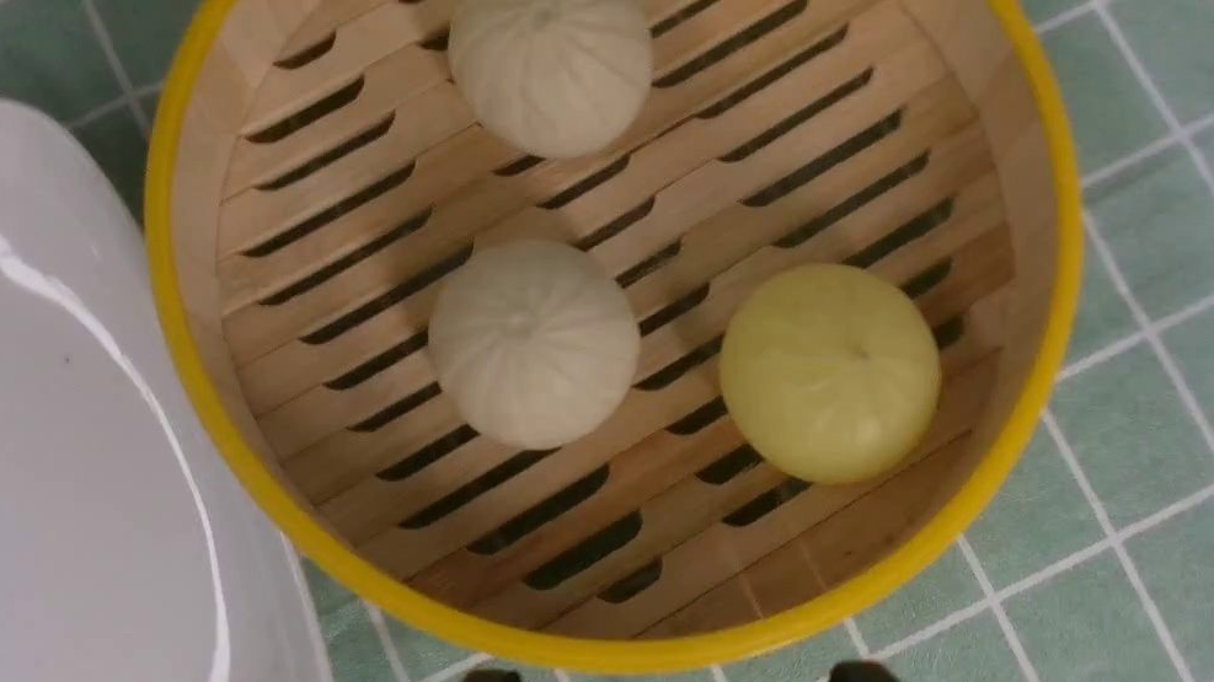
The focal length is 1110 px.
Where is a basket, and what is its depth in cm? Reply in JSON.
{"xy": [848, 137], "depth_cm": 32.1}
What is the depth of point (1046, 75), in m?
0.286
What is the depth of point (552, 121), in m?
0.290
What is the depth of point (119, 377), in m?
0.317
